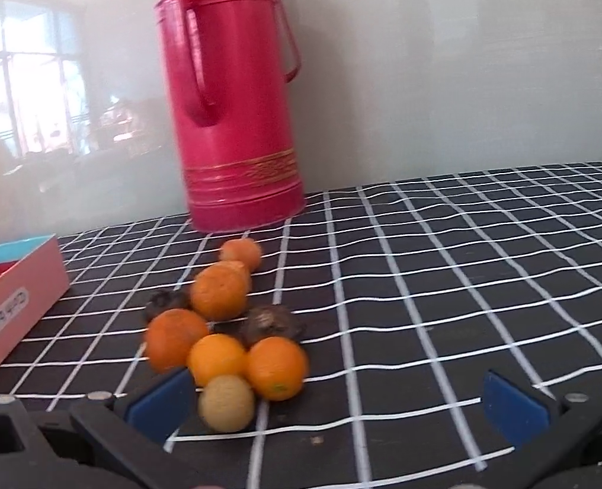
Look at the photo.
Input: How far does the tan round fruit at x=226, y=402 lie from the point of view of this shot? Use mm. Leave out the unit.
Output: 188
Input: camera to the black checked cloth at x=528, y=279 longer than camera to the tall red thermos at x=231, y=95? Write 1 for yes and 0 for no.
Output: 0
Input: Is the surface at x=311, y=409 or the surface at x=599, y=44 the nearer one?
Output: surface at x=311, y=409
